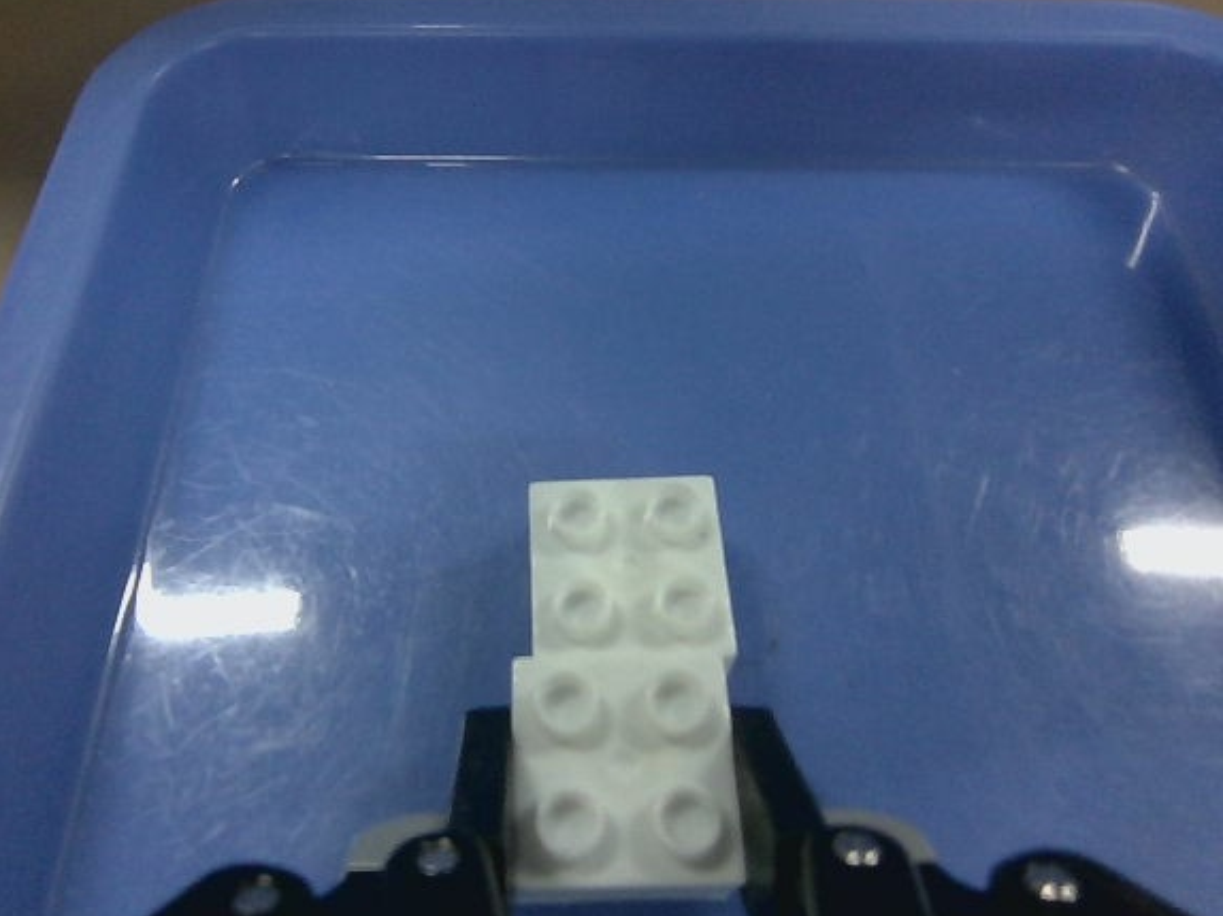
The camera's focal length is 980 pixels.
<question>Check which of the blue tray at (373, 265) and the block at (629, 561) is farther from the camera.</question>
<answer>The more distant is the blue tray.</answer>
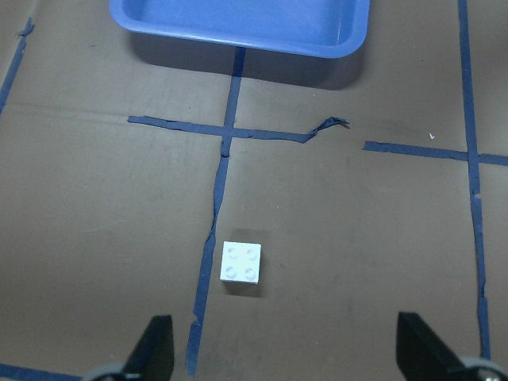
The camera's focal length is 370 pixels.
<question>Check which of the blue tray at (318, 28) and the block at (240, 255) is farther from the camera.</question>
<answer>The more distant is the blue tray.</answer>
